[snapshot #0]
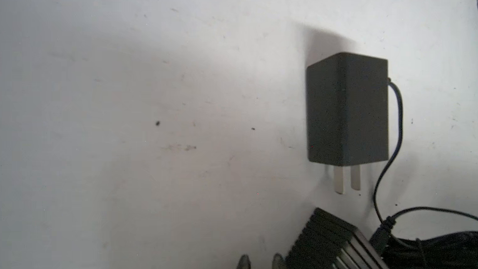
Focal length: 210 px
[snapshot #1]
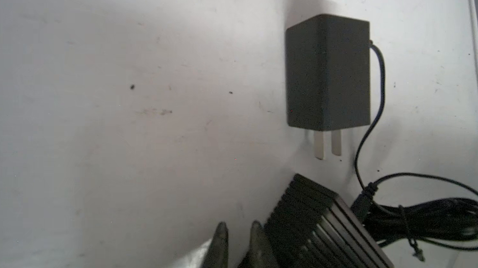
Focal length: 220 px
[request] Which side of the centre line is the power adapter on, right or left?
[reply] Right
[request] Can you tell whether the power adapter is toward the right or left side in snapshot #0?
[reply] Right
